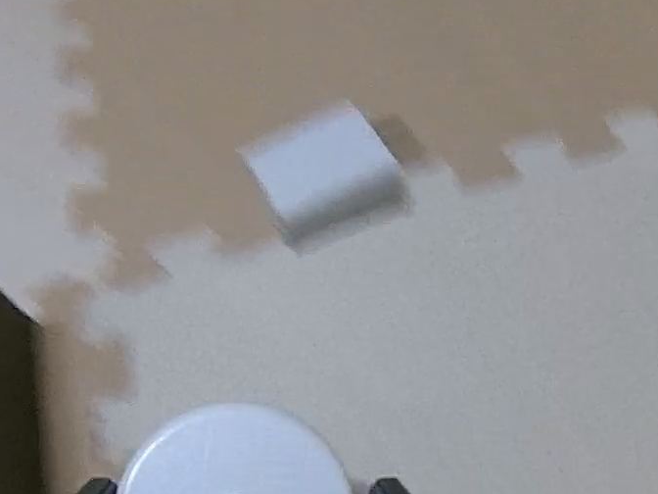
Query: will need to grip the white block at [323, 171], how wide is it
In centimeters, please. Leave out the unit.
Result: 4.7
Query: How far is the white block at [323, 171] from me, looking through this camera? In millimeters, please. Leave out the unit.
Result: 254
